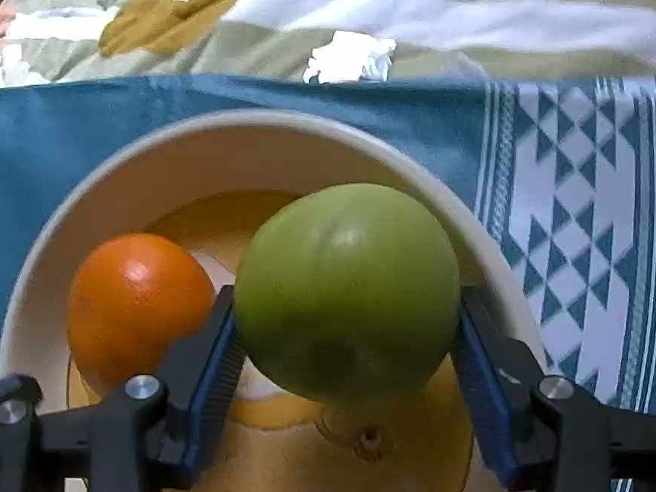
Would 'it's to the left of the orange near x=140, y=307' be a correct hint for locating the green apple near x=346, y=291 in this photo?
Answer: No.
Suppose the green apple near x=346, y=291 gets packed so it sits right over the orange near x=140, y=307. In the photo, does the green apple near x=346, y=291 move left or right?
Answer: Left.
